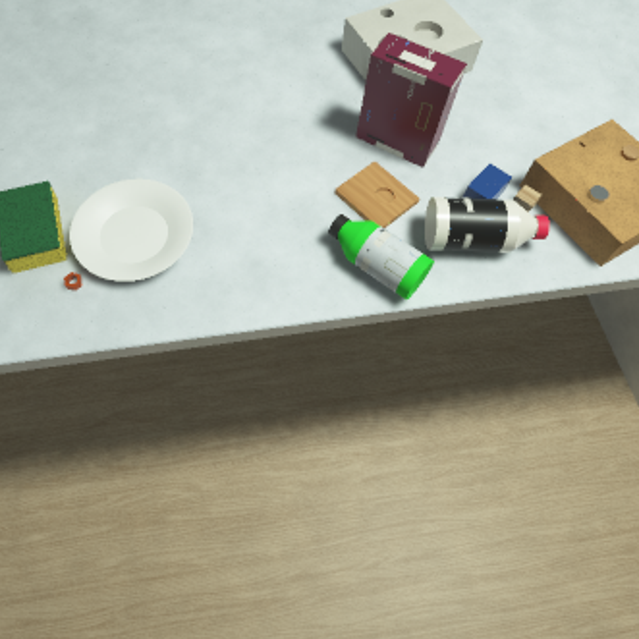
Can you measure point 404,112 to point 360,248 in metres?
0.201
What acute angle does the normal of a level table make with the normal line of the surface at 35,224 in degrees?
0
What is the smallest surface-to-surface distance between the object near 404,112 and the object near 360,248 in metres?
0.143
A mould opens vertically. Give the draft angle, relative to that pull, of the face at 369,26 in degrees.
90
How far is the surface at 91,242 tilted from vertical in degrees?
66
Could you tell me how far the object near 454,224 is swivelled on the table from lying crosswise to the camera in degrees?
0
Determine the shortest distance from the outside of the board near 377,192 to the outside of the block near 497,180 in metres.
0.058
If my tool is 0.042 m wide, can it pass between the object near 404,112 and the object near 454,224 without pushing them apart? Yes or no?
yes
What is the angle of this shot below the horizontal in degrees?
64
